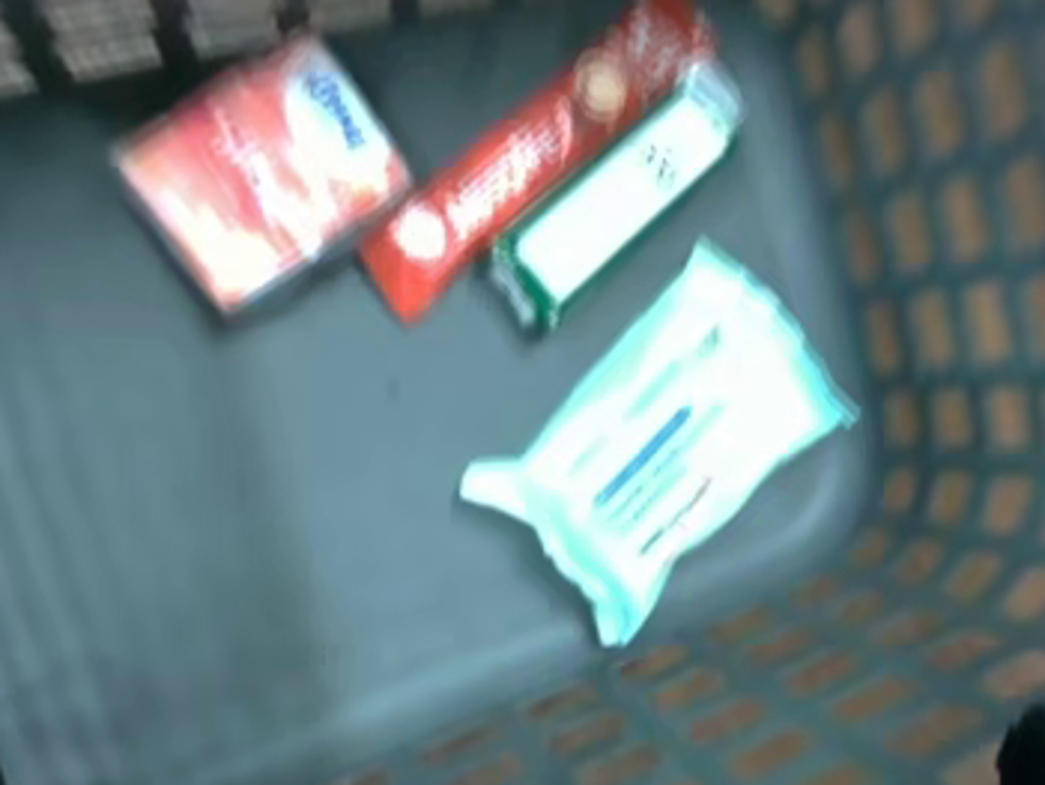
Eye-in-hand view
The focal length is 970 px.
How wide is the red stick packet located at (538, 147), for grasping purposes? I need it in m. around 0.028 m
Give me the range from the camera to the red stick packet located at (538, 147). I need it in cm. around 32.7 cm
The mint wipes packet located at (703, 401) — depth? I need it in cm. around 33.5 cm
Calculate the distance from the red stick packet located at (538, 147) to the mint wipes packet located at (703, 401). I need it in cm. around 10.3 cm
